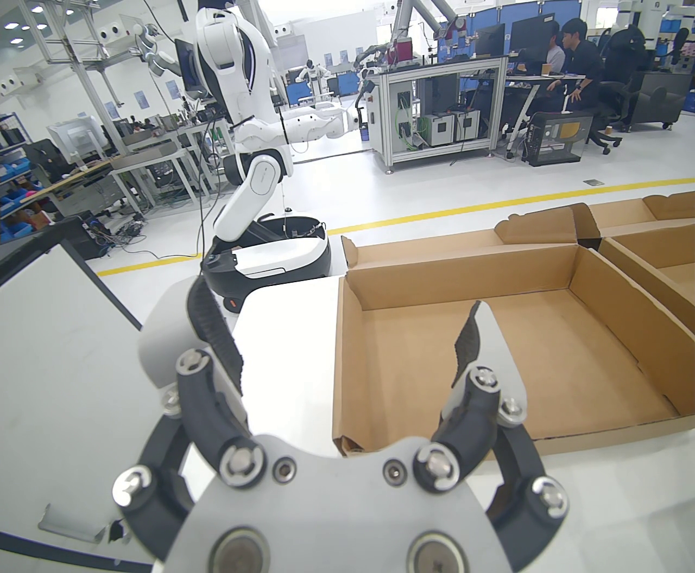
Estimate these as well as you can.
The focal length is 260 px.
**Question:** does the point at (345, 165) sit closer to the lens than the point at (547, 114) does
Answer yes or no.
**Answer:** no

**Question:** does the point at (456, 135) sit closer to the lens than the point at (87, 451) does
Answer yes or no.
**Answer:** no

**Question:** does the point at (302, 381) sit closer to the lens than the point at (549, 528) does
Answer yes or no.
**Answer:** no

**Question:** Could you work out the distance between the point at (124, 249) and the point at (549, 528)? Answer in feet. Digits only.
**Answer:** 12

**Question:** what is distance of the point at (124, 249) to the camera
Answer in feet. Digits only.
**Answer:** 9

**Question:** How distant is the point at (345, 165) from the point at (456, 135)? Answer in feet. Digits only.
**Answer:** 4

